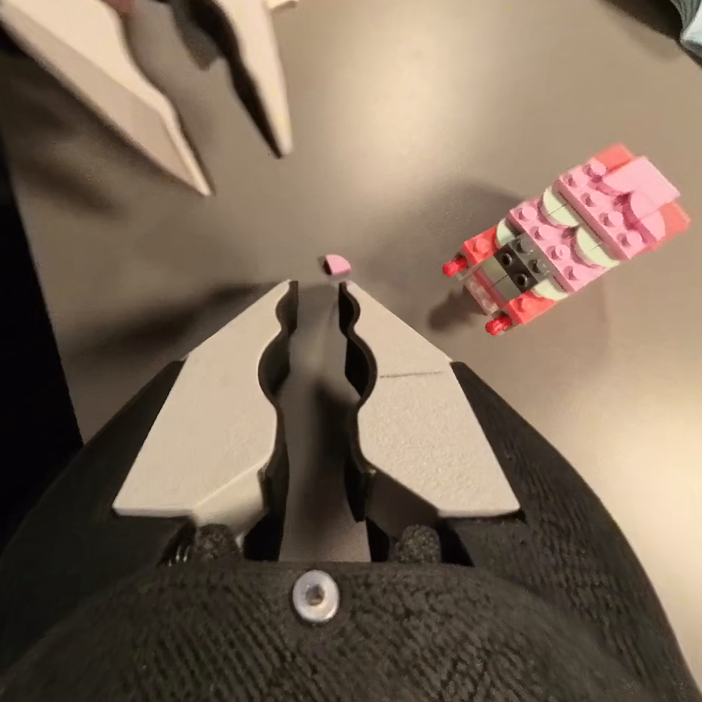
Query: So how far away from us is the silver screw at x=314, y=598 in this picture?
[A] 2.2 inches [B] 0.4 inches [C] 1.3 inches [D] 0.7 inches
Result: [A]
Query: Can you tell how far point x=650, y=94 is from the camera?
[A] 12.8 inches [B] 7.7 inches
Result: [B]
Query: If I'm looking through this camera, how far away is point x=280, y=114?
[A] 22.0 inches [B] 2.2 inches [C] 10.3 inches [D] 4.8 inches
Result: [D]
